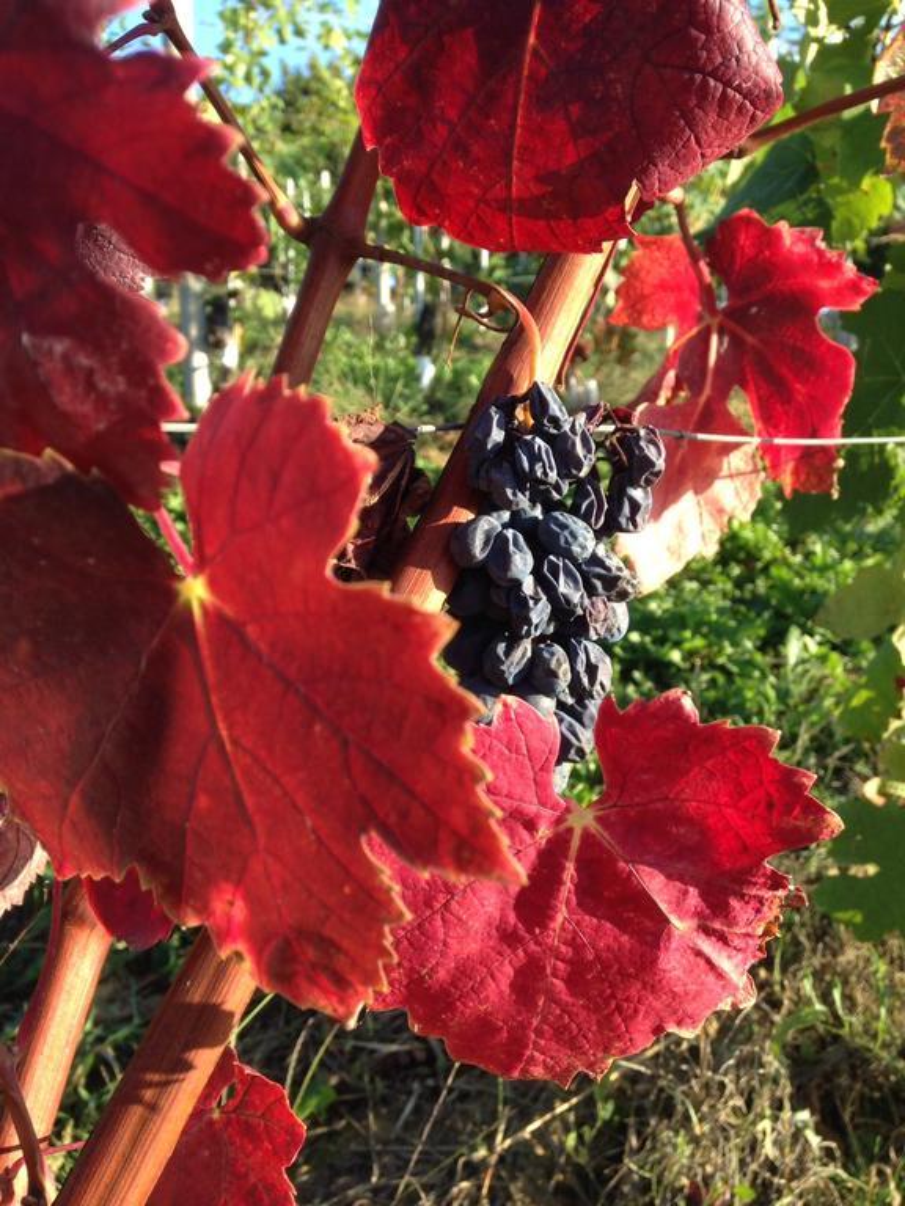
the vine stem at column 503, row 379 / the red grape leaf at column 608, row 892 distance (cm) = 14.3
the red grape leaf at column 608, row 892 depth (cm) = 47.5
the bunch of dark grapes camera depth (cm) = 45.7
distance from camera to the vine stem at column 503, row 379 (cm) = 45.9
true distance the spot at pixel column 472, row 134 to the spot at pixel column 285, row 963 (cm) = 19.9
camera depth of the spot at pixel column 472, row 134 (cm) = 41.4
